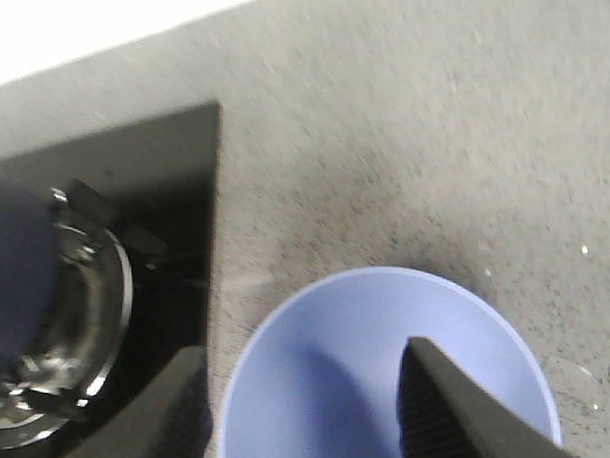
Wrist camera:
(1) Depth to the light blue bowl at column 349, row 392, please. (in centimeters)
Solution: 31.4cm, roughly.
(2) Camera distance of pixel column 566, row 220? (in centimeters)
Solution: Approximately 32.3cm.
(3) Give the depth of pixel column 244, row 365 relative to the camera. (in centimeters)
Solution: Close to 28.0cm.
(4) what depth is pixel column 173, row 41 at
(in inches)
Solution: Roughly 20.6in.
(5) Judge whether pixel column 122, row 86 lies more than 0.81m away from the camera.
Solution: no
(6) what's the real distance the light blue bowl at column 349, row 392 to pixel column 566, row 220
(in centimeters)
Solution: Around 15.6cm, point to point.
